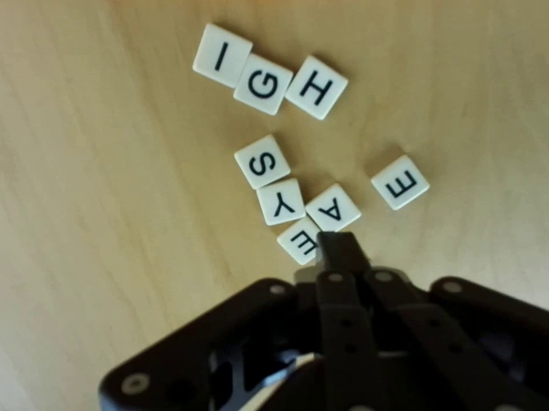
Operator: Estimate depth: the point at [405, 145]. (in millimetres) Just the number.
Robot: 180
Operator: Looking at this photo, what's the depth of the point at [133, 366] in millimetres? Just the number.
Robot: 89
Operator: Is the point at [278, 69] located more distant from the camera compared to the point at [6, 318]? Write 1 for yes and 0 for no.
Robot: 0
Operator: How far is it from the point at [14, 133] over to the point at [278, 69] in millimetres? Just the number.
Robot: 119
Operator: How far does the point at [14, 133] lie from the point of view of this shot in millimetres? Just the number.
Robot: 182
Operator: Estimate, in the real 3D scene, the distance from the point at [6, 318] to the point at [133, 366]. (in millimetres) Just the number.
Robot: 177
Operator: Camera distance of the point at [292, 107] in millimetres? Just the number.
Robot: 175
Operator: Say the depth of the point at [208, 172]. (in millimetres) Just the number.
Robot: 187
